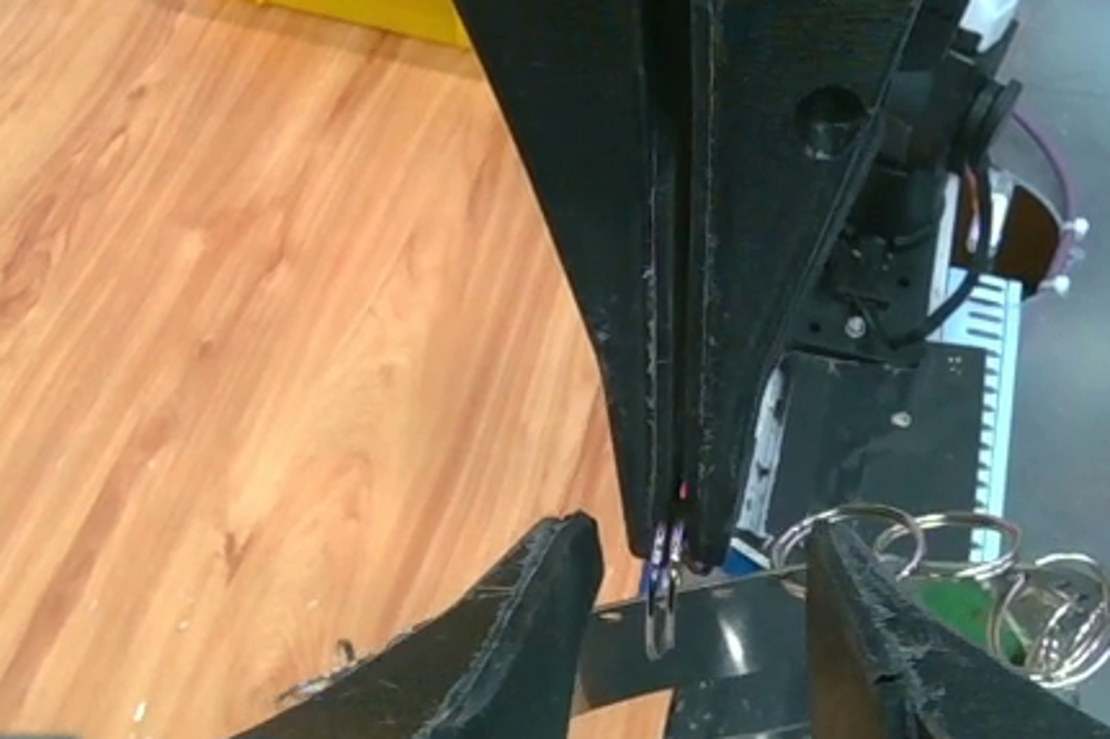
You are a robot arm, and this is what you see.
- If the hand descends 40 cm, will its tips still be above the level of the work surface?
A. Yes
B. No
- B.
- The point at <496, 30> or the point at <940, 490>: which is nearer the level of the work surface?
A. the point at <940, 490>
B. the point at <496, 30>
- A.
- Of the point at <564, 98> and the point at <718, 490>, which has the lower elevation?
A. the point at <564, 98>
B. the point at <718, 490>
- B.
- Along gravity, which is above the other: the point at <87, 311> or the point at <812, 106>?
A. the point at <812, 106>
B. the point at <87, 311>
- A.
